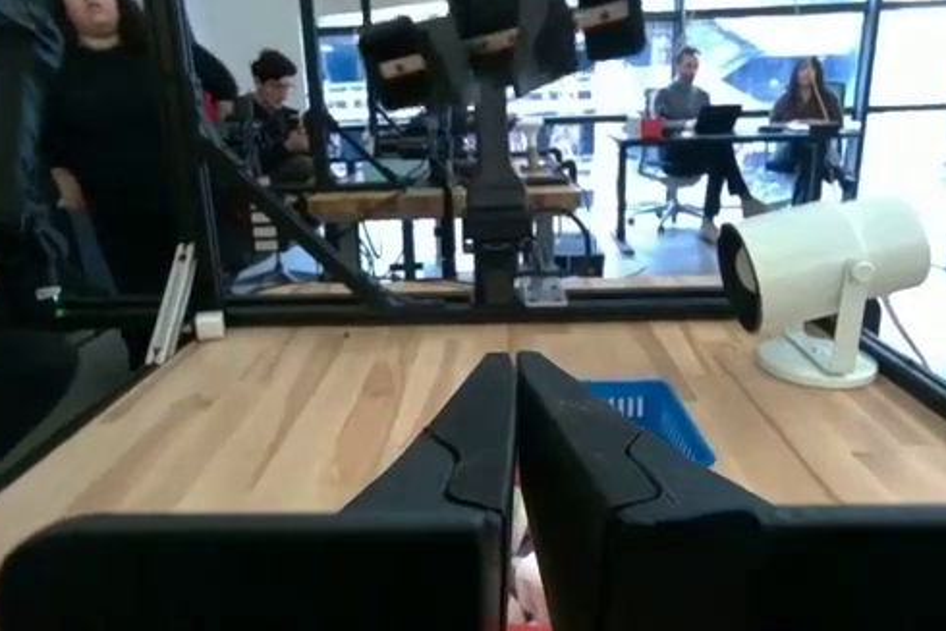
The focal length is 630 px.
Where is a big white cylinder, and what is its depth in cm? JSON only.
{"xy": [786, 253], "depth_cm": 54.4}
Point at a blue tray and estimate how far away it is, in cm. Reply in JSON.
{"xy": [645, 400], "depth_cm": 46.4}
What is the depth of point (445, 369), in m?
0.64
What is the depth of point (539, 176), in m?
1.83
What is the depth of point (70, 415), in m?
0.57
